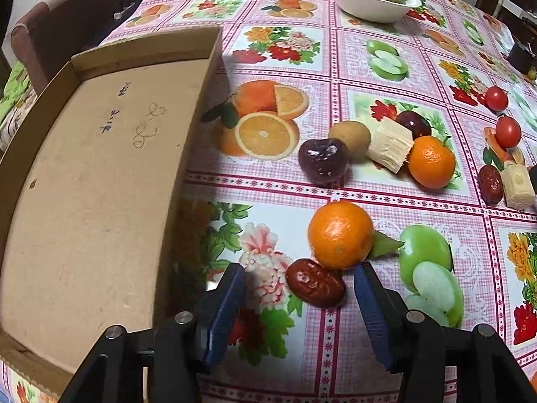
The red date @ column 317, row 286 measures 0.7 inches across.
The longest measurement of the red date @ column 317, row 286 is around 1.2 inches.
